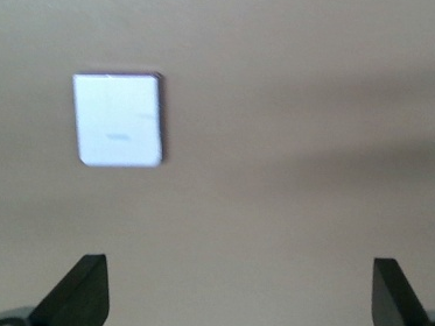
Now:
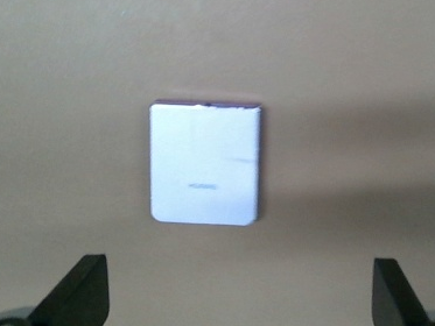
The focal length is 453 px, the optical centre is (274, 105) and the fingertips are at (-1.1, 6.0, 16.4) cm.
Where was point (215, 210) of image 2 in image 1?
[128, 155]
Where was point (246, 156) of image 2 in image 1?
[149, 113]
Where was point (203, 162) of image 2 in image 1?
[117, 118]
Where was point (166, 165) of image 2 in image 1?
[89, 121]
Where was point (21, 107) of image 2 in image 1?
out of view
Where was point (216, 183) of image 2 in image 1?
[127, 134]
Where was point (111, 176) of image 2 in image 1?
[49, 132]
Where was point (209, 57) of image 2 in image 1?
[117, 38]
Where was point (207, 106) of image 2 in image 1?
[115, 75]
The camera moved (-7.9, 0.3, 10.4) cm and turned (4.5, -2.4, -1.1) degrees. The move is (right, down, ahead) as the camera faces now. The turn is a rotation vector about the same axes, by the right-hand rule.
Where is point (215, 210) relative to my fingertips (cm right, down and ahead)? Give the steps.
Match in image 1: (128, 155)
Lens distortion: small
Without the rotation = (128, 155) rotated by (-4.5, 2.4, 1.1) degrees = (146, 188)
Parallax in x = 146 - 215 = -69 px
Pixels from centre = 146 - 274 = -128 px
Depth = (focal length · move right - pixels from centre · move ahead) / parallax = (453 · (-7.9) - (-128) · 10.4) / (-69) = (-3578.7 - (-1331.2)) / (-69) = -2247.5 / (-69) = 32.6 cm
Right of the camera = (x - centre x) · depth / focal length = (215 - 274) · 32.6 / 453 = -4.2 cm
Down from the camera = (y - centre y) · depth / focal length = (210 - 105) · 32.6 / 453 = 7.6 cm
From the fingertips = (right, down, depth) - fingertips = (-4.2, 7.6, 32.6) - (-1.1, 6.0, 16.4) = (-3.1, 1.6, 16.2) cm
Between the fingers? no
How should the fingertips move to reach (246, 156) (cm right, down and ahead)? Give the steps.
Match in image 1: (149, 113)
Lens distortion: small
Without the rotation = (149, 113) rotated by (-4.5, 2.4, 1.1) degrees = (168, 146)
Parallax in x = 168 - 246 = -78 px
Pixels from centre = 168 - 274 = -106 px
Depth = (focal length · move right - pixels from centre · move ahead) / parallax = (453 · (-7.9) - (-106) · 10.4) / (-78) = (-3578.7 - (-1102.4)) / (-78) = -2476.3 / (-78) = 31.7 cm
Right of the camera = (x - centre x) · depth / focal length = (246 - 274) · 31.7 / 453 = -2.0 cm
Down from the camera = (y - centre y) · depth / focal length = (156 - 105) · 31.7 / 453 = 3.6 cm
From the fingertips = (right, down, depth) - fingertips = (-2.0, 3.6, 31.7) - (-1.1, 6.0, 16.4) = (-0.9, -2.4, 15.3) cm
Between the fingers? no
